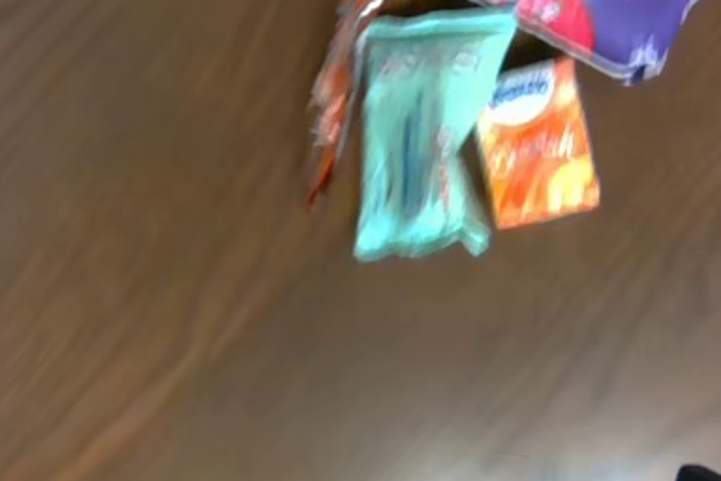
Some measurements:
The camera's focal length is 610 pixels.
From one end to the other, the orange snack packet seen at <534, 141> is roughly 3.0 inches.
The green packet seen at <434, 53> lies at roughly 11.8 inches from the camera.
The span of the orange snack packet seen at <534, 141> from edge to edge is 2.1 inches.
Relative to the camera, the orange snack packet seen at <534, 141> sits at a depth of 12.2 inches.
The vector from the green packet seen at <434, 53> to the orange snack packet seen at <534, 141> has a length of 2.6 inches.
